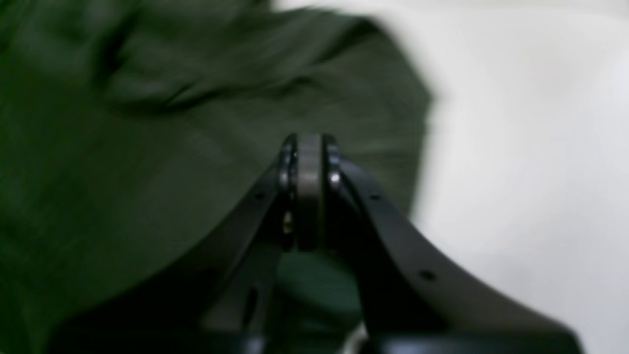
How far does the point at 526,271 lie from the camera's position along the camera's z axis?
0.647 feet

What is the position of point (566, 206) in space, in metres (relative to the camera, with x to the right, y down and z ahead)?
(0.187, 0.022, 0.199)

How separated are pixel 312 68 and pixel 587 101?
209 mm

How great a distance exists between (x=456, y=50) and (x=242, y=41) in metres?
0.152

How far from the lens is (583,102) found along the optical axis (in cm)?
19.9

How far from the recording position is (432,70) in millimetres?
193

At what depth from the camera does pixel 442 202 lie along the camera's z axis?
0.635 feet

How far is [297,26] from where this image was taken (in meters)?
0.180

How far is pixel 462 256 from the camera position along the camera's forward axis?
194mm

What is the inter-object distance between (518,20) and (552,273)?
0.622ft

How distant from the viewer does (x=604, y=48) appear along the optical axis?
0.659 ft

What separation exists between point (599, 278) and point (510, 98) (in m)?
0.153

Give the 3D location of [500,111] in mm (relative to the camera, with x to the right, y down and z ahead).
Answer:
(135, -48, 196)

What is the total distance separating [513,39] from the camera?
19.7 cm

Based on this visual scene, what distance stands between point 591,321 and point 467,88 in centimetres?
20.1

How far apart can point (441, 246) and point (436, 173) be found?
0.173 ft

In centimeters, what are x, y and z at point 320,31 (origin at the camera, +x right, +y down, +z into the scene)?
(0.3, -9.7, 17.9)

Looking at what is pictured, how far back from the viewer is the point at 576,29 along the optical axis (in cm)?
20.0
